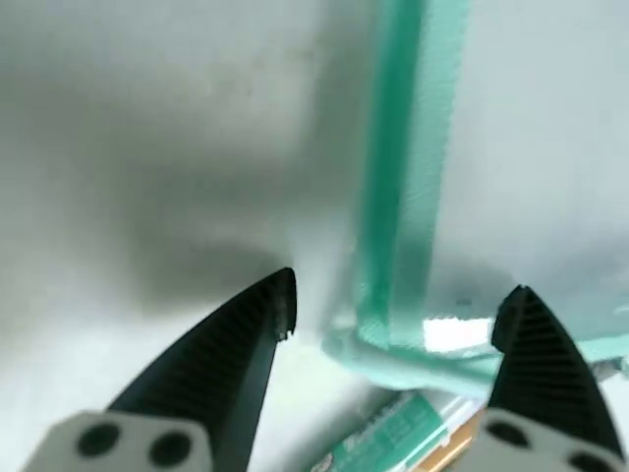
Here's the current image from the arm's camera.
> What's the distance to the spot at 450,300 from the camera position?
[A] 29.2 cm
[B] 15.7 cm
B
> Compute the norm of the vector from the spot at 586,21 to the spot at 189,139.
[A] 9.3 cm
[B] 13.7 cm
B
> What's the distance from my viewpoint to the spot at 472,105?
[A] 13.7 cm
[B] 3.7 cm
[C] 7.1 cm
A
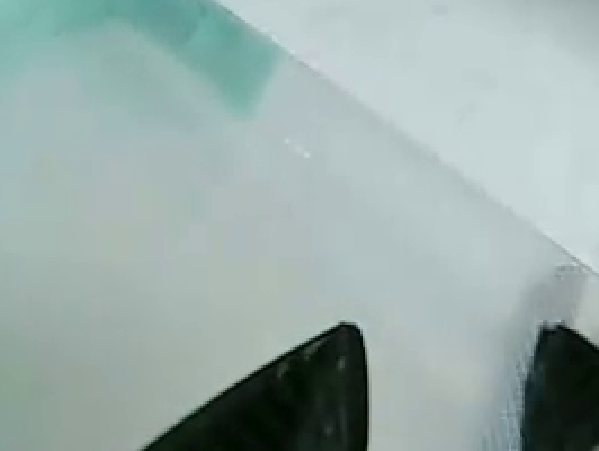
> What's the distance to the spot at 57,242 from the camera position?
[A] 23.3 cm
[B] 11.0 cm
A
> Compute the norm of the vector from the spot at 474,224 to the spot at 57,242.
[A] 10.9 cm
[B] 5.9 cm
A
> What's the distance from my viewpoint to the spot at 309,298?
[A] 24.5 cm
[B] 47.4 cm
A
